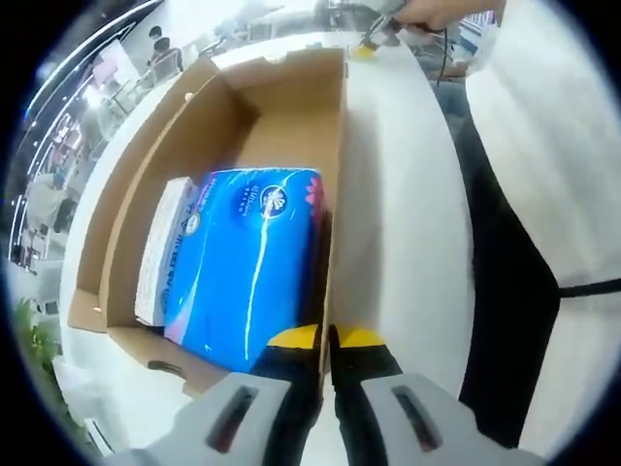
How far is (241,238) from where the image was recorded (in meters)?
0.115

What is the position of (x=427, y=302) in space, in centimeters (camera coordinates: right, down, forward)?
(8.6, 5.3, 14.6)

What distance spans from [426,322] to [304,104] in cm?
27.0

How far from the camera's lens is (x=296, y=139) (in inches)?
8.47

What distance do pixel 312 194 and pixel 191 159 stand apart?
13.5 cm

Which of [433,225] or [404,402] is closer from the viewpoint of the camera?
[404,402]

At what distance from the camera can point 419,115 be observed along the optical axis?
219mm

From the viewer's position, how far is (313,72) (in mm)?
175

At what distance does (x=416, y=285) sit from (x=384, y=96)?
258 mm

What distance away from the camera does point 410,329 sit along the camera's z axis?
0.141 metres

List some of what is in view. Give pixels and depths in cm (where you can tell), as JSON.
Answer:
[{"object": "open cardboard shoe box", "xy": [262, 107], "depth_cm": 22.4}, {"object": "blue tissue pack", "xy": [254, 267], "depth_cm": 10.9}, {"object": "dark strap", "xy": [591, 288]}, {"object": "flat white carton", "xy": [160, 252], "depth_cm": 11.5}]

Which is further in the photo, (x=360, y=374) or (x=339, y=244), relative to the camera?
(x=339, y=244)

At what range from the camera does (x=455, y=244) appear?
0.522 feet

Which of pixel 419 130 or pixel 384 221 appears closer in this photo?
pixel 384 221

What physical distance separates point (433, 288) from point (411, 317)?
3.0cm

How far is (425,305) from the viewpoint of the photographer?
146 mm

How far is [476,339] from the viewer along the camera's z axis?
0.126 metres

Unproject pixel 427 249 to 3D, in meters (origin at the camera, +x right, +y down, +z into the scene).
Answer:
(0.091, 0.011, 0.161)
